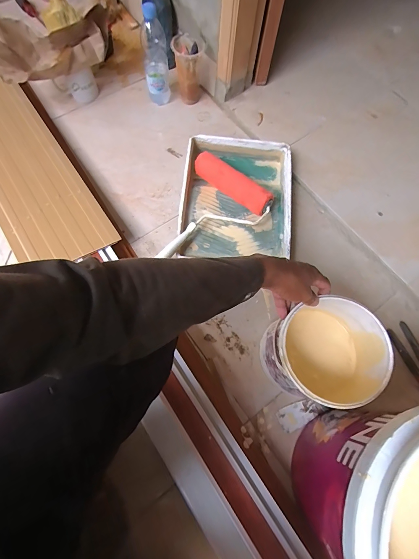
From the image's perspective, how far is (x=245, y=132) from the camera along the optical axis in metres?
0.848

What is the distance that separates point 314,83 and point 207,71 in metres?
0.334

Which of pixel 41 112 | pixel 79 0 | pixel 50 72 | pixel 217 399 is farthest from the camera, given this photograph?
pixel 79 0

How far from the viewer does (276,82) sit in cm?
88.8

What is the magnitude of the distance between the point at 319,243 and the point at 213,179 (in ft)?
1.056

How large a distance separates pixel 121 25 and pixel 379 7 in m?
0.981

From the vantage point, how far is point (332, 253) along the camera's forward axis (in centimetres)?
73.2

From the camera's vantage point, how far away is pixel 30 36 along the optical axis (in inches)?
30.20

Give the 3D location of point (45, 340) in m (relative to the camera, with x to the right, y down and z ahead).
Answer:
(-0.113, 0.042, 0.195)

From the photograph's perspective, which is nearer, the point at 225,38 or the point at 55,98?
the point at 225,38

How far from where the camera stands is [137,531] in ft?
1.670

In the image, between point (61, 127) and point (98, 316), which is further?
point (61, 127)

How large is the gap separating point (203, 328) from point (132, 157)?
51.8 cm

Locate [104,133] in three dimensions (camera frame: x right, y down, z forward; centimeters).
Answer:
(-30.9, -43.1, 83.1)

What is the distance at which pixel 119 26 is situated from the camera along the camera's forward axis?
0.995 m

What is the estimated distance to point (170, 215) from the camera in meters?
0.738

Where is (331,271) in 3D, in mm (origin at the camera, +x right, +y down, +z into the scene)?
(313, -21, 724)

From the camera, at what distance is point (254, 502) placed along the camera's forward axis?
0.470 metres

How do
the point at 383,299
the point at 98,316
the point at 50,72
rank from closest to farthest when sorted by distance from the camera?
the point at 98,316, the point at 383,299, the point at 50,72

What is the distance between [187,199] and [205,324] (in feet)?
1.059

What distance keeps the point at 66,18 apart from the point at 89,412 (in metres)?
1.066

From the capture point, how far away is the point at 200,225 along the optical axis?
69.4 cm

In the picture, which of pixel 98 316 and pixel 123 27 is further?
pixel 123 27
